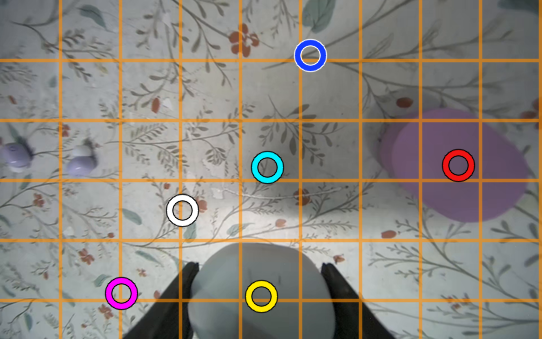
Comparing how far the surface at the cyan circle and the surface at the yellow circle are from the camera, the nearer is the surface at the yellow circle.
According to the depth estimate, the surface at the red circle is 8.9 centimetres from the camera.
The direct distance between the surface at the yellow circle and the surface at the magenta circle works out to 20.6 centimetres.
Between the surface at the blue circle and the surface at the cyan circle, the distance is 7.1 centimetres.
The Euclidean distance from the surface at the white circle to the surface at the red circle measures 17.8 centimetres.
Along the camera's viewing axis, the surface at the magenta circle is 19.9 centimetres out.
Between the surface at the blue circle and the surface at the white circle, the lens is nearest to the surface at the blue circle.
